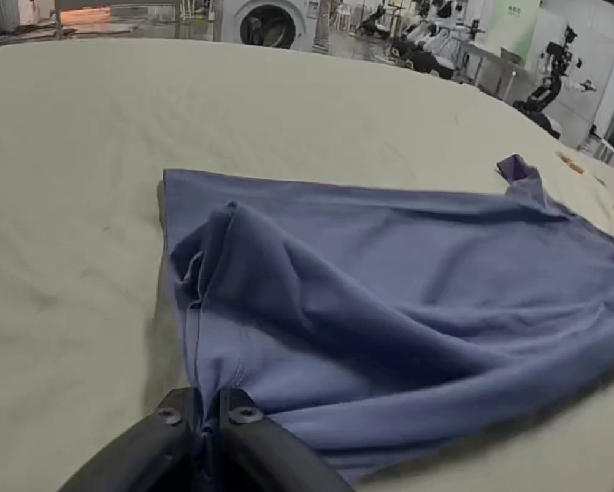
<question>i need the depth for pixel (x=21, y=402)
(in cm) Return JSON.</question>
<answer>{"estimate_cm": 12.3}</answer>
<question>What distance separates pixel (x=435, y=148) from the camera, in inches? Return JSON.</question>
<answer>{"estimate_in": 21.5}</answer>
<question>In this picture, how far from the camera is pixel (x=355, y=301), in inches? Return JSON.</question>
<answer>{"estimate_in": 6.4}</answer>
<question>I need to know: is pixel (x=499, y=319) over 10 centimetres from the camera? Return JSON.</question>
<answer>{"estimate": true}</answer>
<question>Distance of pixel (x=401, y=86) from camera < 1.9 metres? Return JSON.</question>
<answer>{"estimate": true}</answer>
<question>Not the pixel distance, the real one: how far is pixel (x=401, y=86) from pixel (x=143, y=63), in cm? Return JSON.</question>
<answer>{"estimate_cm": 63.4}</answer>
